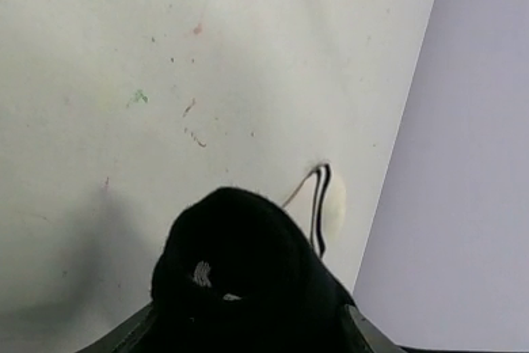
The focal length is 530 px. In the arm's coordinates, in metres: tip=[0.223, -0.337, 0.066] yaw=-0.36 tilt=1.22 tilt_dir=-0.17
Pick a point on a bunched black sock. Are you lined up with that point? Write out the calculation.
Bunched black sock: pixel (247, 281)
Going straight down, the gripper lands at: (251, 313)
Error right in the picture ≈ -0.006 m
Error up in the picture ≈ 0.019 m
Picture right, in the arm's axes = (cos(yaw), sin(yaw)) = (cos(-0.36), sin(-0.36)) = (0.936, -0.352)
Picture up, in the arm's axes = (-sin(yaw), cos(yaw)) = (0.352, 0.936)
Move = error right × picture right + error up × picture up = -0.006 × (0.936, -0.352) + 0.019 × (0.352, 0.936) = (0.001, 0.020) m
Target = tip + move = (0.223, -0.337) + (0.001, 0.020) = (0.224, -0.317) m
Distance to move = √(0.001² + 0.020²) = 0.02002 m
Lined up (within 0.02 m)? 0.02002 ≥ 0.02, so no
